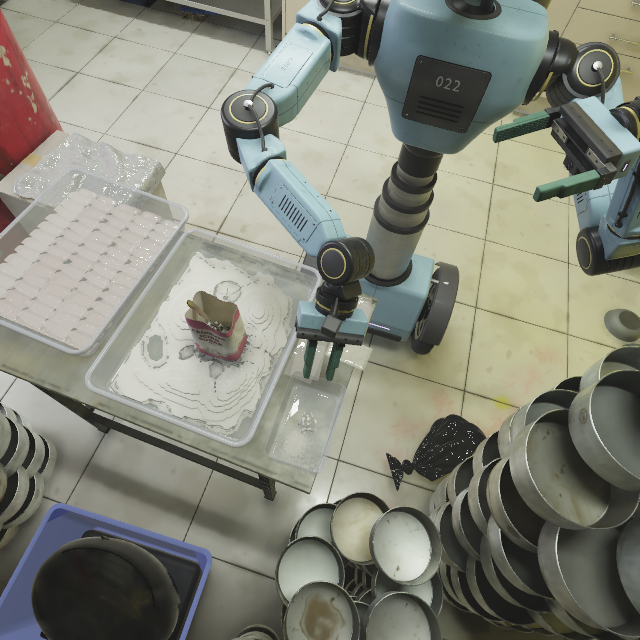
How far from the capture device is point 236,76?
98.63 inches

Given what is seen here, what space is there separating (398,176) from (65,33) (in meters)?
2.682

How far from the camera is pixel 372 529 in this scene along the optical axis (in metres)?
0.994

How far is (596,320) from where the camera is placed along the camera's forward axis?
6.082ft

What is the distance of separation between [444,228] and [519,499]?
149.0 cm

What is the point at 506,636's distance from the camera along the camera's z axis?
1.272m

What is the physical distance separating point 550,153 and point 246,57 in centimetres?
189.1

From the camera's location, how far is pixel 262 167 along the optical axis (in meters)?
0.674

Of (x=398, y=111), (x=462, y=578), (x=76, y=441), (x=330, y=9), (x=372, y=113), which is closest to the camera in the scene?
(x=330, y=9)

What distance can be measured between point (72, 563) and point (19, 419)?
0.634 metres

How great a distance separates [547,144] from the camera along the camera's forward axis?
2418mm

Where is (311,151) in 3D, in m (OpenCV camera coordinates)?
(-0.045, -0.892, 2.240)

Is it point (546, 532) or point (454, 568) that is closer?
point (546, 532)

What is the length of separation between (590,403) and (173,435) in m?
0.711

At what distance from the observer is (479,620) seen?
1.286 metres

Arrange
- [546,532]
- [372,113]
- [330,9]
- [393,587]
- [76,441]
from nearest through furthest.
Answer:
1. [546,532]
2. [330,9]
3. [393,587]
4. [76,441]
5. [372,113]

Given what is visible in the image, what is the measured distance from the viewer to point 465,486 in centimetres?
110.9

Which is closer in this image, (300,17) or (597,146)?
(597,146)

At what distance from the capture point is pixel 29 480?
1322 mm

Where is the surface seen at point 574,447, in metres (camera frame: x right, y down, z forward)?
(0.439, 0.220, 0.729)

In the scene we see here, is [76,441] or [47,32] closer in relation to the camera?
[76,441]

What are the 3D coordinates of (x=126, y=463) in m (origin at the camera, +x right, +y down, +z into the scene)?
(-0.652, 0.484, 1.426)

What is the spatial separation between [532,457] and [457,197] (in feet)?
5.613
